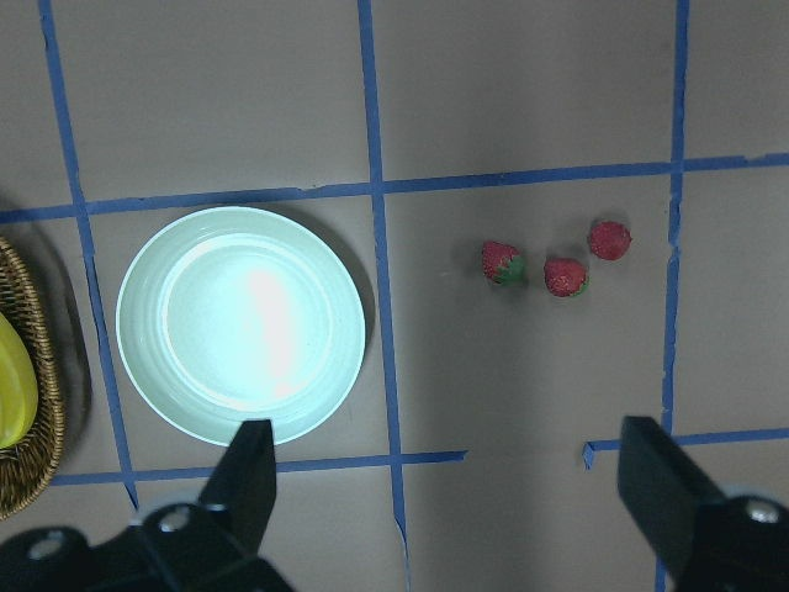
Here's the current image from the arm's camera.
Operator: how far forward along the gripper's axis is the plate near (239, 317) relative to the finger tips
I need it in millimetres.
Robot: 312 millimetres more.
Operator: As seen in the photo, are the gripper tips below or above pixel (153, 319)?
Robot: In the photo, the gripper tips are below pixel (153, 319).
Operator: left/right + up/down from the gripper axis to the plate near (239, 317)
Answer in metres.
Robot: Move 0.155 metres to the left and 0.047 metres down.
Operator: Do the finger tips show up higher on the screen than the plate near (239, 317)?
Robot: No.
